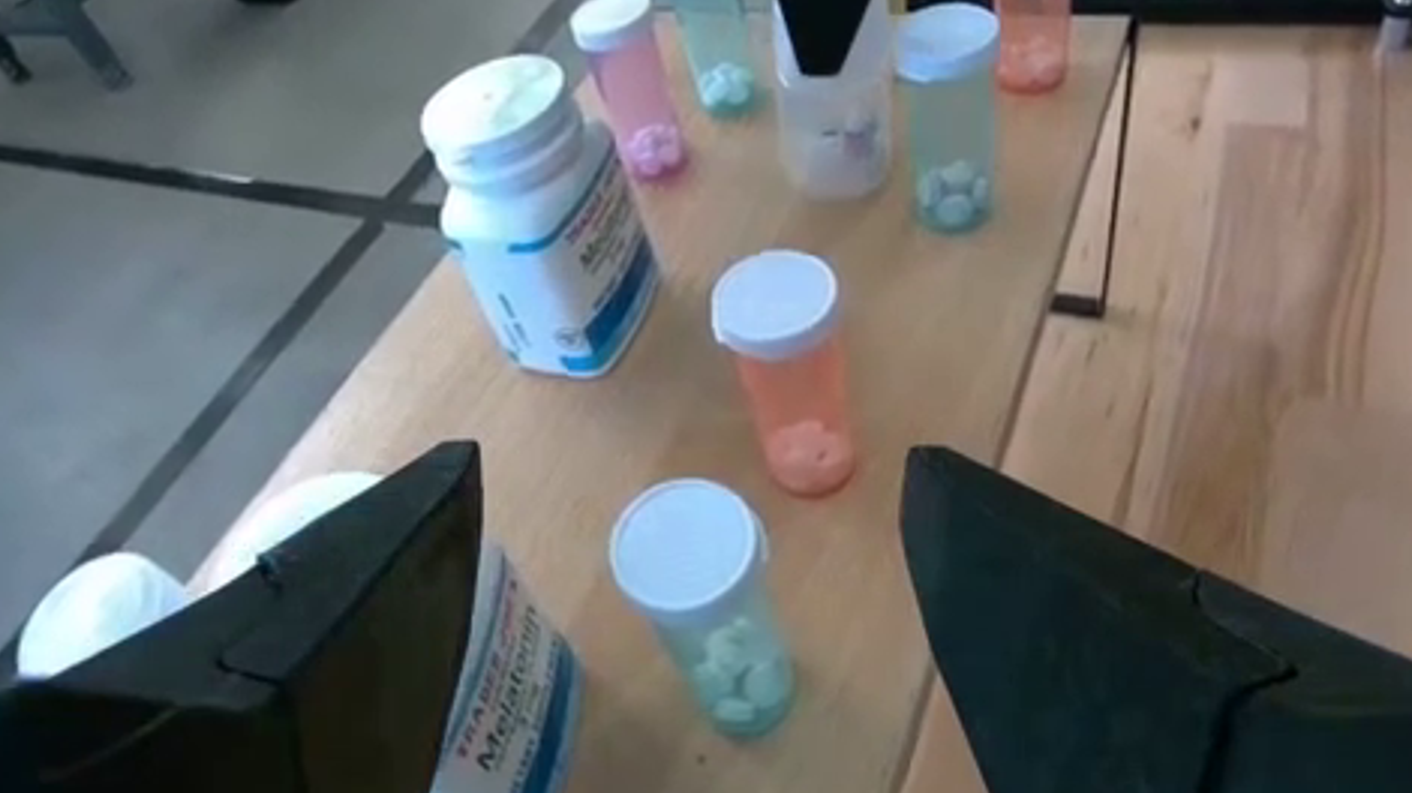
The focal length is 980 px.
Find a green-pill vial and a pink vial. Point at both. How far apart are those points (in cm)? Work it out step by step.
Green-pill vial: at (701, 608), depth: about 16.3 cm
Pink vial: at (788, 370), depth: about 20.6 cm
Gap across the image: about 4.4 cm
Depth gap = 20.6 - 16.3 = 4.3 cm
Total distance = sqrt(gap across the image^2 + depth gap^2) = sqrt(4.4^2 + 4.3^2) = 6.2 cm
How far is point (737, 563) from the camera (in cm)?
16.5
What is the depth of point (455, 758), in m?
0.167
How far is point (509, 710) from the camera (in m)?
0.182
